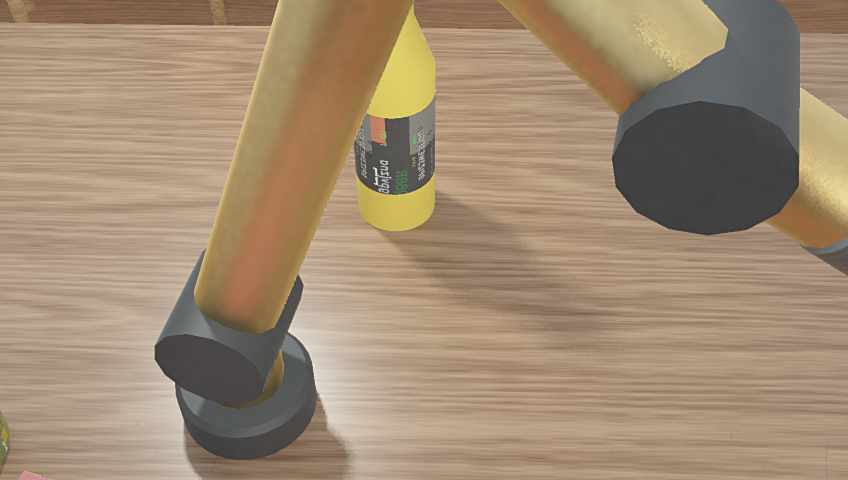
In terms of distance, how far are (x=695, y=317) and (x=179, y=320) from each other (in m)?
0.36

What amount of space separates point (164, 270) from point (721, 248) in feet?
1.37

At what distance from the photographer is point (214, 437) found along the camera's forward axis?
2.125ft

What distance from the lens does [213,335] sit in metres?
0.58

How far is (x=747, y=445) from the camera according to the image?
0.67 m

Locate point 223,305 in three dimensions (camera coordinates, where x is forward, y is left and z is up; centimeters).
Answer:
(57.2, 11.0, -3.6)

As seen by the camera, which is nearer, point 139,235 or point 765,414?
point 765,414

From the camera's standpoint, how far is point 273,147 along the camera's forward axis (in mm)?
469

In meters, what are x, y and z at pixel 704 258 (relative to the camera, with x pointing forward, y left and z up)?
(0.778, -0.209, -0.014)

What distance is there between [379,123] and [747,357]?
30.0 cm

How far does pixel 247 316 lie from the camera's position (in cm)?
57.6

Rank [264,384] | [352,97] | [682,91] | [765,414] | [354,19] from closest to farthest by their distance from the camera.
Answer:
[682,91]
[354,19]
[352,97]
[264,384]
[765,414]

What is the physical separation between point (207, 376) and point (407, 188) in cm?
22.6

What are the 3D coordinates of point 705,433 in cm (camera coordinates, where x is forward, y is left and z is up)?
(67.9, -18.3, -12.6)

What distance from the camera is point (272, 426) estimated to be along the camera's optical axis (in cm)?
64.7

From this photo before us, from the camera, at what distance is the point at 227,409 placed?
25.68 inches

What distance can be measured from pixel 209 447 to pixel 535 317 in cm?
24.2

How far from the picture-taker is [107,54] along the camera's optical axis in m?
0.94

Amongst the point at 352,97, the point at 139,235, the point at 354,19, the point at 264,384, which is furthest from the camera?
the point at 139,235

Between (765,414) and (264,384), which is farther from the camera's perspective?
(765,414)

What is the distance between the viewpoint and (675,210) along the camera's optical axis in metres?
0.40

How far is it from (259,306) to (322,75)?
181 mm

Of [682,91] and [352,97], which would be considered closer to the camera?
[682,91]
